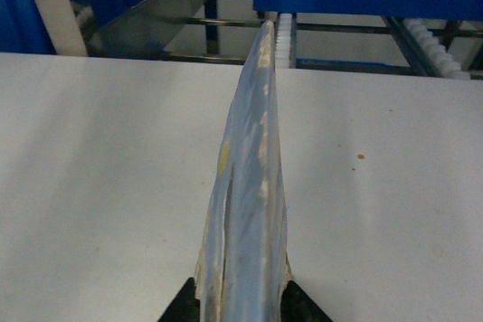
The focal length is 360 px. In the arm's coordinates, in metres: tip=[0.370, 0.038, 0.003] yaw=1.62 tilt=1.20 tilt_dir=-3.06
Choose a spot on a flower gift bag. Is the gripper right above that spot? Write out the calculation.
Flower gift bag: at (247, 190)
Spot straight below the gripper: (242, 288)
Gap right in the image: about 0.002 m
Gap up in the image: about 0.014 m
Image right, in the arm's axes = (cos(yaw), sin(yaw)) = (cos(1.62), sin(1.62)) = (-0.049, 0.999)
Image up, in the arm's axes = (-sin(yaw), cos(yaw)) = (-0.999, -0.049)
Move = gap right * image right + gap up * image up = 0.002 * (-0.049, 0.999) + 0.014 * (-0.999, -0.049) = (-0.014, 0.001) m
Target = tip + move = (0.370, 0.038) + (-0.014, 0.001) = (0.356, 0.039) m
Length of the move = sqrt((-0.014)^2 + 0.001^2) = 0.014 m
Lined up (within 0.02 m)? 0.014 < 0.02, so yes
